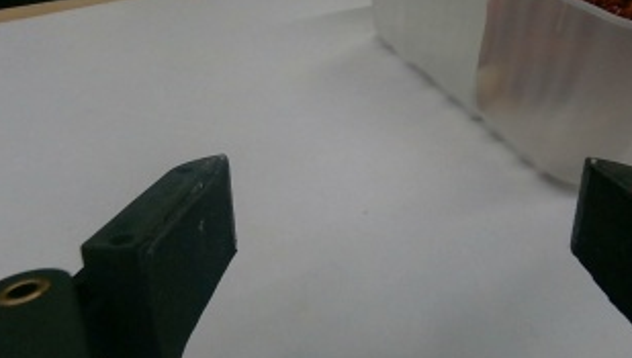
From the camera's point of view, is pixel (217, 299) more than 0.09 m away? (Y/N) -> Y
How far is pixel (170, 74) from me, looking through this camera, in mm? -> 317 mm
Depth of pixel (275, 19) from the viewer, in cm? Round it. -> 38 cm
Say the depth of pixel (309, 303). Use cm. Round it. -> 18 cm
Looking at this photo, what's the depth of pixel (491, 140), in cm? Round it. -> 25 cm
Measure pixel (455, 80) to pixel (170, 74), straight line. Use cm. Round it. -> 19 cm
